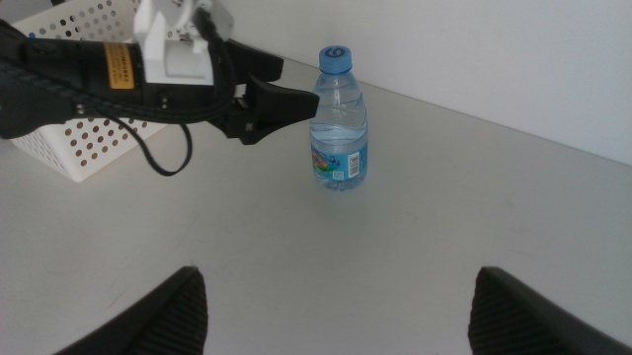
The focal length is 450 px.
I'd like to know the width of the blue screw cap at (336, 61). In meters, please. 0.030 metres
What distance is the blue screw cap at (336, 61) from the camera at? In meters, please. 0.425 metres
